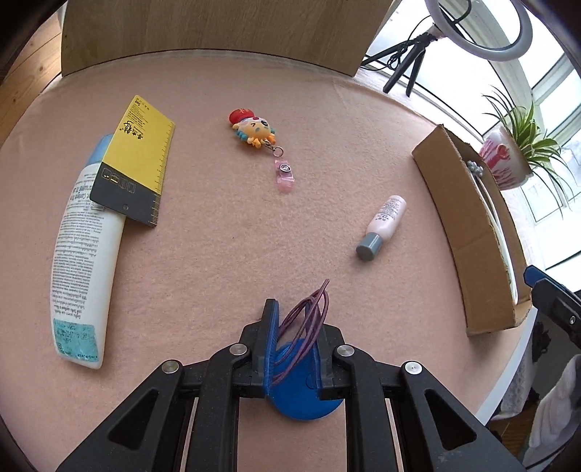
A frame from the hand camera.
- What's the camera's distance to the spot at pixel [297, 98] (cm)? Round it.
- 22 cm.
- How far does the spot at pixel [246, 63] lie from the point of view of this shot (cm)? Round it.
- 23 cm.
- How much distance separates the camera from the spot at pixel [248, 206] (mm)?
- 145 mm.
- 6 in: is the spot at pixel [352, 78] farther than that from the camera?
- Yep.
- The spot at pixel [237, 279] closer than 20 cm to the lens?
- Yep.
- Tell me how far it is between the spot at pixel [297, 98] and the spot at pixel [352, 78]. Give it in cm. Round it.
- 21 cm.
